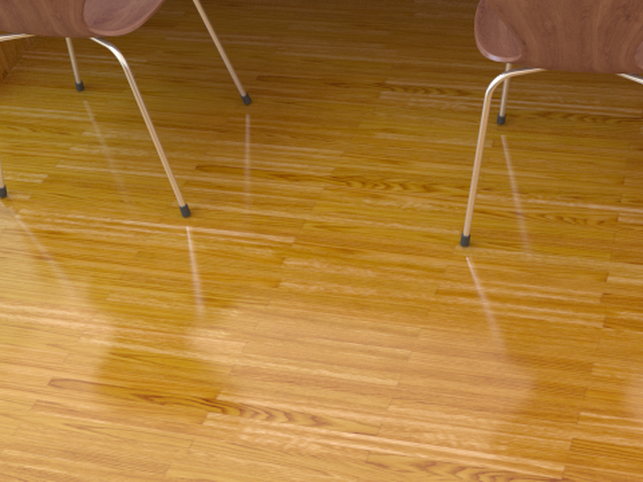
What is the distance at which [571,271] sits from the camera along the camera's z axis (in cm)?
211

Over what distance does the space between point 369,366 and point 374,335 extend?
0.22 ft

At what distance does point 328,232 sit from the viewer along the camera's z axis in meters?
2.28

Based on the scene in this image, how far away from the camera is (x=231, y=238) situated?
2.30m

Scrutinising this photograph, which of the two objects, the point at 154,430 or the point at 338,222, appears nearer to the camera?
the point at 154,430

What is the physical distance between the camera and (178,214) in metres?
2.38

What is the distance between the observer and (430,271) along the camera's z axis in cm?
216

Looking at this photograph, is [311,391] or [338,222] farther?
[338,222]

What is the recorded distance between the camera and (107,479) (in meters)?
1.95

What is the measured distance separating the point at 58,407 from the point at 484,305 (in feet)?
2.45

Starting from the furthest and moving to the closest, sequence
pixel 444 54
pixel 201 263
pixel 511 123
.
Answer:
pixel 444 54 > pixel 511 123 > pixel 201 263

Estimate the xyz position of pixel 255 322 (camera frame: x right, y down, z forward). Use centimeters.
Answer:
(-12, 14, 214)

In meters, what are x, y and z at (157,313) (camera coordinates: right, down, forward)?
(-0.30, 0.13, 2.19)

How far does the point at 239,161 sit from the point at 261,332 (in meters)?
0.48

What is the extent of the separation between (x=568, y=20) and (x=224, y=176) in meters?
0.89

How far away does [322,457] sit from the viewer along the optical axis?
1.91m

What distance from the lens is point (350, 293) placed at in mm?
2153

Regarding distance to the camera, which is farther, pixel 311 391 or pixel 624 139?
pixel 624 139

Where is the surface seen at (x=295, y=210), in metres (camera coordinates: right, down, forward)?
(-0.05, -0.06, 2.33)

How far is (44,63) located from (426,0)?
916mm

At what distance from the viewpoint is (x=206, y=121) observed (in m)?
2.58

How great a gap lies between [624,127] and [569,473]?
836 millimetres

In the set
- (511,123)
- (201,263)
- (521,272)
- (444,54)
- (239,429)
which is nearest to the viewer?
(239,429)
